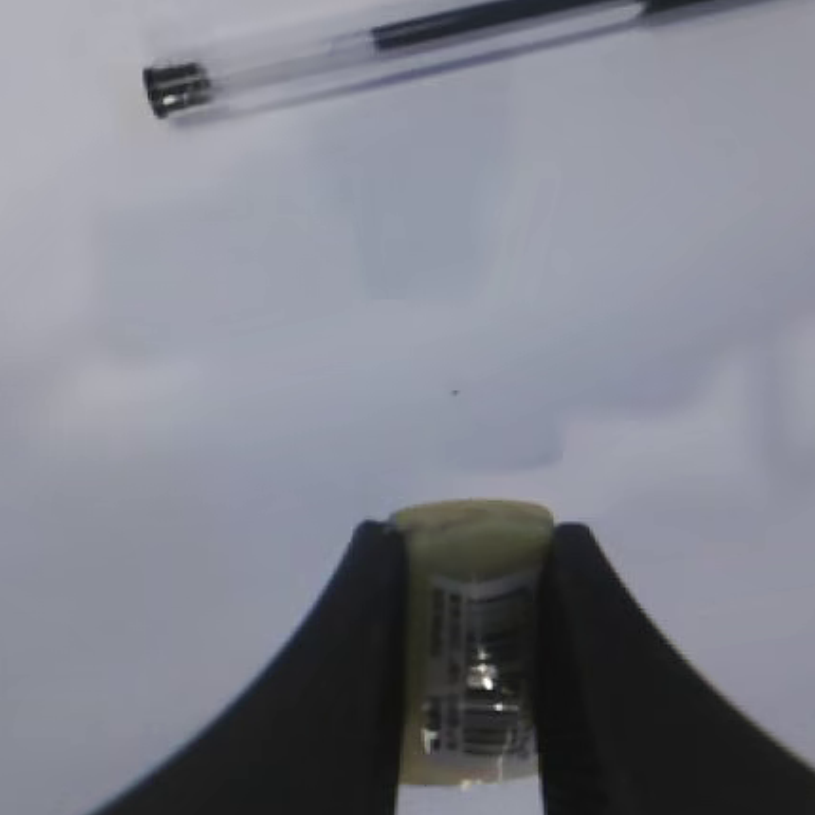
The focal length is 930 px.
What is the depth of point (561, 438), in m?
0.181
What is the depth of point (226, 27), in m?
0.155
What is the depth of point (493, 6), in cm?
15.9
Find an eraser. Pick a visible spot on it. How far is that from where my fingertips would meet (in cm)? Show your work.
Where the fingertips would meet: pixel (466, 549), depth ≈ 12.1 cm
Eraser: pixel (467, 664), depth ≈ 10.5 cm
Forward = object depth - fingertip depth = 10.5 - 12.1 = -1.6 cm
Right of the fingertips ≈ 0.0 cm
Down from the fingertips ≈ 0.9 cm
Distance = √(forward² + right² + down²) = √((-1.6)² + 0.0² + 0.9²) = 1.8 cm
